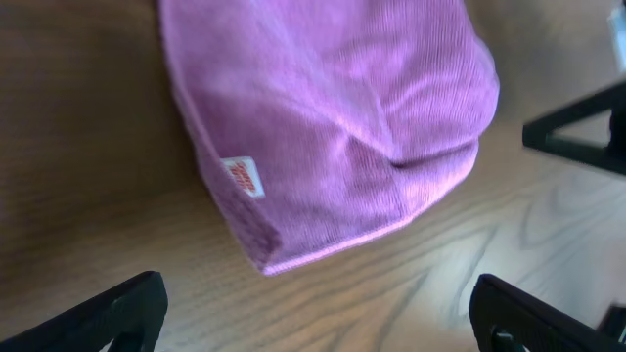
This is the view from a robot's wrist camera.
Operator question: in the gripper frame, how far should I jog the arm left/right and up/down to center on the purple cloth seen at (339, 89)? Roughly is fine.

Go 2 centimetres right and 3 centimetres up.

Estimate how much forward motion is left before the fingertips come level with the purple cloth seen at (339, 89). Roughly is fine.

I'd say 13 centimetres.

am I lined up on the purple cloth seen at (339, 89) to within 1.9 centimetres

no

